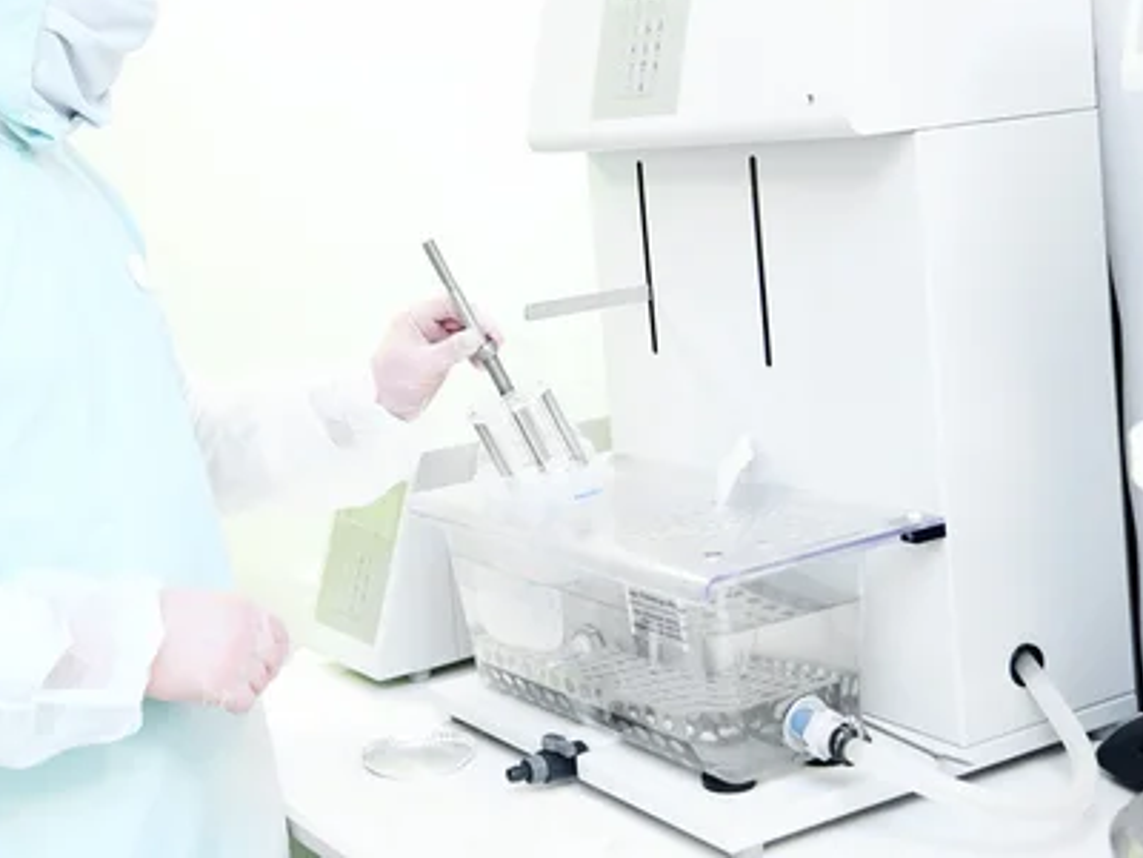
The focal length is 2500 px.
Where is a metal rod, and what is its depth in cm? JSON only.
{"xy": [487, 356], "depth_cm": 195.3}
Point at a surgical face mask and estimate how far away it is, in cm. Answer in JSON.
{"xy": [90, 38], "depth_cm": 171.6}
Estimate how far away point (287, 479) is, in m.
2.016
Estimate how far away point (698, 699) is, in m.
1.808
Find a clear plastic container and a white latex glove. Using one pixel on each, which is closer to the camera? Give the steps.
Clear plastic container: pixel (664, 602), depth ≈ 182.1 cm
White latex glove: pixel (215, 650), depth ≈ 159.5 cm
Comparison: 159.5 < 182.1
Closer to the camera: white latex glove
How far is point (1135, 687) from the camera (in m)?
1.870
